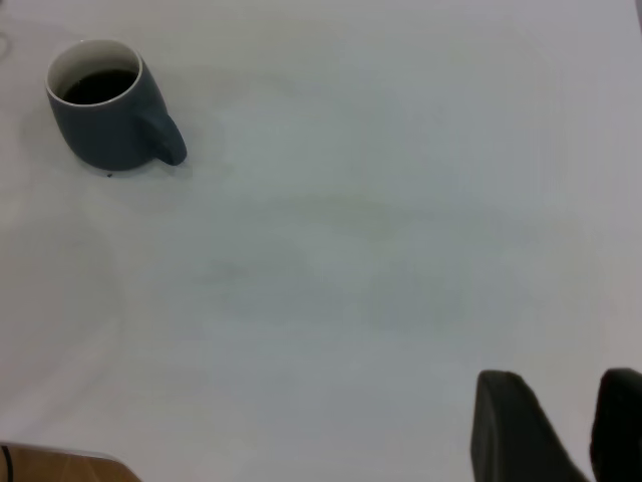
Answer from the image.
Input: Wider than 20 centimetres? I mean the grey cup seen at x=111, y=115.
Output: No
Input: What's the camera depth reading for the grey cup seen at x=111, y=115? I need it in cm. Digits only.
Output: 52.1
